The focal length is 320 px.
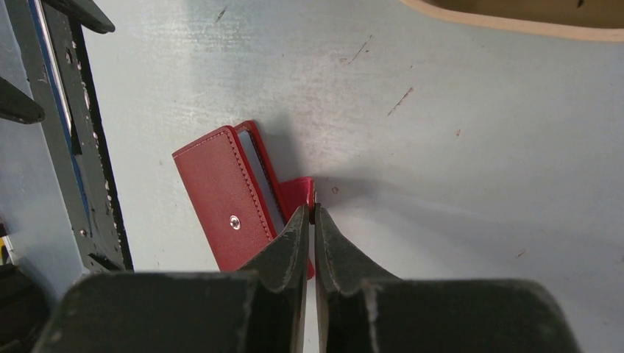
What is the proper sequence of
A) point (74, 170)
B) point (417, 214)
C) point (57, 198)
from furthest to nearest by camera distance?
point (57, 198) > point (74, 170) > point (417, 214)

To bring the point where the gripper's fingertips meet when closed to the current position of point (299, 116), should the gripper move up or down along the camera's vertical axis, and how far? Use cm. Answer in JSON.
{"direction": "up", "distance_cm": 4.8}

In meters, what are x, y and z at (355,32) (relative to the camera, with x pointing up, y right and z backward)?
(0.062, 0.017, -0.137)

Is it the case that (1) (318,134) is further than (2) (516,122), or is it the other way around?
(1) (318,134)

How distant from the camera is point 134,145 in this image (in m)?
0.271

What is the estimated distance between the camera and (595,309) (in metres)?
0.118

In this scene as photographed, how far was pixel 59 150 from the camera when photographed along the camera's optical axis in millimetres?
353

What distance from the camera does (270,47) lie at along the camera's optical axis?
0.535ft

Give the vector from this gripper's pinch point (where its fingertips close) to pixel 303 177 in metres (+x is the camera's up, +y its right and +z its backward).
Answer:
(0.016, -0.005, -0.027)

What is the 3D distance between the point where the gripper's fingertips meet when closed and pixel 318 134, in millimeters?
41

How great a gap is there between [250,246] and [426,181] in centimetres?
10.1

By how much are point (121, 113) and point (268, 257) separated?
9.65 inches

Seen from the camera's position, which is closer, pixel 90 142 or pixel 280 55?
pixel 280 55

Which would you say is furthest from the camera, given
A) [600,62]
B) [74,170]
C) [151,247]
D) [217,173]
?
[74,170]

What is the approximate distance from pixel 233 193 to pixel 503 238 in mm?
130

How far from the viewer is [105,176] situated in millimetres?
319

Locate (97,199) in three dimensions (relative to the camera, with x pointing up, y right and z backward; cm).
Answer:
(-2.5, -23.9, -34.6)

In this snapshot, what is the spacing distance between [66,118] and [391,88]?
0.343m

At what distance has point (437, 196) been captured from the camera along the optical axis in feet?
0.455

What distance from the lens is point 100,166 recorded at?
1.037 feet

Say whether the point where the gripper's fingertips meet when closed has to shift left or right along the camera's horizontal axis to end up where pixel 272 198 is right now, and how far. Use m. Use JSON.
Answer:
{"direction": "left", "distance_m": 0.022}

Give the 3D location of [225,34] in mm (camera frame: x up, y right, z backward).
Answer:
(80, -50, -177)

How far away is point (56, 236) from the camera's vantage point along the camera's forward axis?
18.40 inches

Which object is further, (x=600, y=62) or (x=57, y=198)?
(x=57, y=198)

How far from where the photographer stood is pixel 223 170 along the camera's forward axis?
0.172 m

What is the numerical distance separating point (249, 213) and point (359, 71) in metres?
0.091

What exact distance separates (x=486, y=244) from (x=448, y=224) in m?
0.017
